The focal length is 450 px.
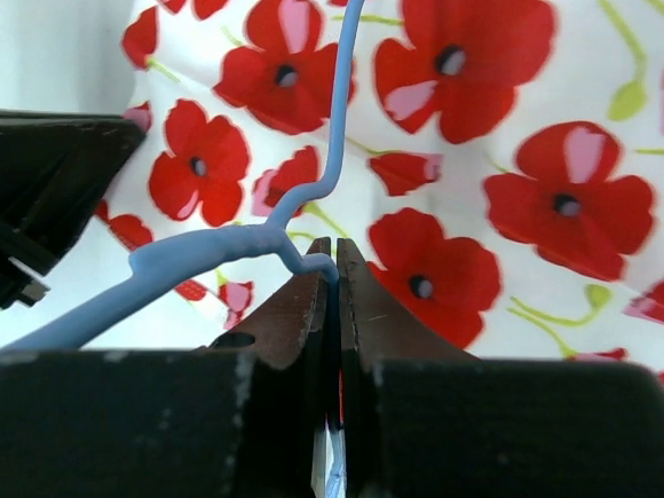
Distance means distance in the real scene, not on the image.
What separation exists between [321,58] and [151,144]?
10.1 cm

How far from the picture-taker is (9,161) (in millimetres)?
176

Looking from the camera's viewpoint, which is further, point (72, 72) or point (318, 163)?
point (72, 72)

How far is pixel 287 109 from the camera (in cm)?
20.3

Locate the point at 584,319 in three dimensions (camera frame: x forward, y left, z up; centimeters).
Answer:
(16.7, -9.7, -2.8)

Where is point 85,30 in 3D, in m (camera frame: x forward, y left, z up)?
(0.261, 0.146, 0.130)

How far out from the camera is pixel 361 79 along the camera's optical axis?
0.190 meters

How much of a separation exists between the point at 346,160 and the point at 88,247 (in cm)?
17.3

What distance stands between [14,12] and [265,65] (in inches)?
7.98

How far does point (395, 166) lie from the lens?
0.191 metres

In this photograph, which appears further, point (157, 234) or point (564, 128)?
point (157, 234)

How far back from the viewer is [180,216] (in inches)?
9.01

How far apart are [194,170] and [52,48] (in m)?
0.145

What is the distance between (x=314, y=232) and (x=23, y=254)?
5.05 inches

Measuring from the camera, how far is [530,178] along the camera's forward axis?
0.565 ft

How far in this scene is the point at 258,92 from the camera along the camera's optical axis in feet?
0.679

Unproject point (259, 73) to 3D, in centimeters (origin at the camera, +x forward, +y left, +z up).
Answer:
(20.6, 3.4, 8.1)

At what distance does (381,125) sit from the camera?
19.1 cm

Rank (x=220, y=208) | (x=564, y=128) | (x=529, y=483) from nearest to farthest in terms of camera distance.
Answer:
(x=529, y=483) < (x=564, y=128) < (x=220, y=208)

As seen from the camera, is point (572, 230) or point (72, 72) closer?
point (572, 230)

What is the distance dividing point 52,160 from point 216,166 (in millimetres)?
71

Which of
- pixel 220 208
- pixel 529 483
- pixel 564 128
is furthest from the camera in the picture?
pixel 220 208

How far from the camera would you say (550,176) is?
16.9cm
